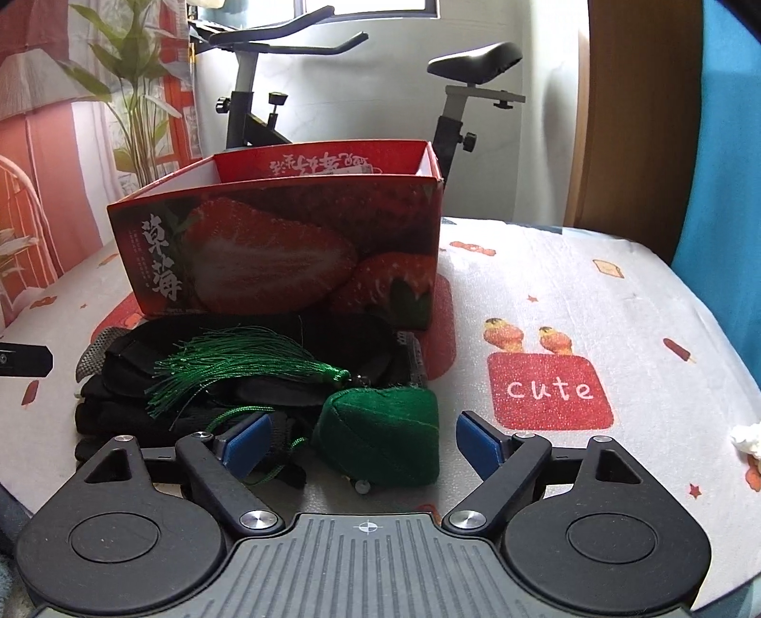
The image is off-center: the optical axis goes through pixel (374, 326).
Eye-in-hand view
[request] Estimate where the black eye mask is relative to the camera in 3D, returning x, y, z in millimetres with axes x right, y down, z forward.
[reply] (-19, 7, 233)
[request] Taking the camera as the origin, where is the green felt pouch? Express it as x, y, z in millimetres along x right, y down, z forward.
[reply] (9, 49, 167)
[request] camera frame is x right, y down, z forward. where is the green tassel, in millimetres?
[reply] (-75, 23, 206)
